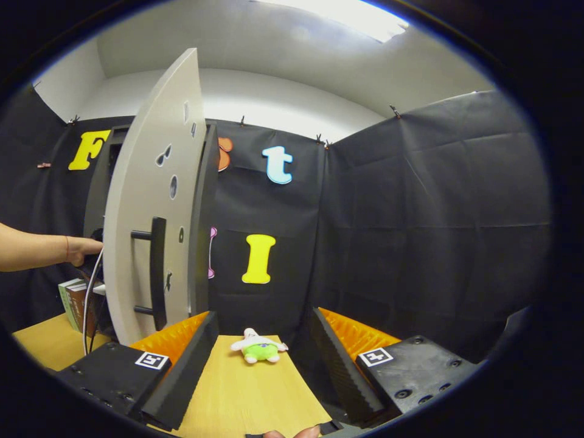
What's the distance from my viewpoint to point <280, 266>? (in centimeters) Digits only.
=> 114.1
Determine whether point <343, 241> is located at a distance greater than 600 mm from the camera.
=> yep
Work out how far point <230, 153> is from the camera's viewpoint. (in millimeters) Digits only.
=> 1044
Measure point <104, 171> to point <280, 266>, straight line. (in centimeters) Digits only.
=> 105.0
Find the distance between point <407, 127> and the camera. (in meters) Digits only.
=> 0.704
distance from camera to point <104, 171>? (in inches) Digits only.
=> 15.3
